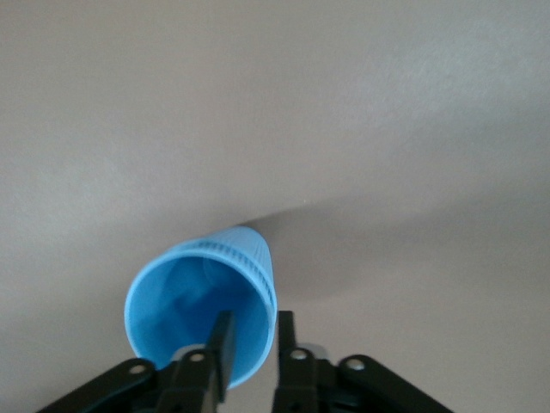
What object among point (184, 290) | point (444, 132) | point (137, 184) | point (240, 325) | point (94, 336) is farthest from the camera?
point (94, 336)

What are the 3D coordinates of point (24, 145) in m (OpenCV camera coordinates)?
(-0.230, -0.056, 0.299)

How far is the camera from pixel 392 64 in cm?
26.4

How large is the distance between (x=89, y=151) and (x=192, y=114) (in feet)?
0.330

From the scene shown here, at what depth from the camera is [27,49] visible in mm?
284

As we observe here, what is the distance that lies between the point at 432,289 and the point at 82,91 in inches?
13.86

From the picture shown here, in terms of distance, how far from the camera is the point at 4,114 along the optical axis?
0.969 feet

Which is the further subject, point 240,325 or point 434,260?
point 434,260

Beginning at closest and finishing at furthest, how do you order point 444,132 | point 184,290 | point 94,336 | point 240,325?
1. point 240,325
2. point 184,290
3. point 444,132
4. point 94,336

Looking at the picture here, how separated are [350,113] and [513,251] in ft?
0.600

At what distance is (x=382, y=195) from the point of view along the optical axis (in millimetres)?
282

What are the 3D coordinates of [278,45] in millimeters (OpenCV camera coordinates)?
(1, -132, 269)

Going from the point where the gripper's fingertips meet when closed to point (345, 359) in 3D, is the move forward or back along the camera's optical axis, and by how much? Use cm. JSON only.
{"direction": "back", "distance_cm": 5.0}

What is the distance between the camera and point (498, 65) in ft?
0.848

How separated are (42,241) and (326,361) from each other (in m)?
0.311

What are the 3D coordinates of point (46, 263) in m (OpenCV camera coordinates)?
(-0.223, 0.054, 0.318)

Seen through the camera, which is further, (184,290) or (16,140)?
(16,140)

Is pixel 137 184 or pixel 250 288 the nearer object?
pixel 250 288

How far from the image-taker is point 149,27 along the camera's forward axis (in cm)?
27.3

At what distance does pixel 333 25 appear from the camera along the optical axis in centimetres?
26.3

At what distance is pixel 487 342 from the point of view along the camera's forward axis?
297 mm

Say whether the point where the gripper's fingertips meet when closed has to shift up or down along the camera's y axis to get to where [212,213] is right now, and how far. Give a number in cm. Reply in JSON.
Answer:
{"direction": "up", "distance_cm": 5.4}

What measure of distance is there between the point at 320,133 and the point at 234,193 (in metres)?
0.090

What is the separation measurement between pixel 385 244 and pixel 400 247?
0.044 ft

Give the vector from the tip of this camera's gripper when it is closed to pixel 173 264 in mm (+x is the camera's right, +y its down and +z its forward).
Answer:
(-58, -22, 56)

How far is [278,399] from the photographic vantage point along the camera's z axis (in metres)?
0.087

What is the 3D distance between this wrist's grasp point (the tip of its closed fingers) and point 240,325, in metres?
0.057
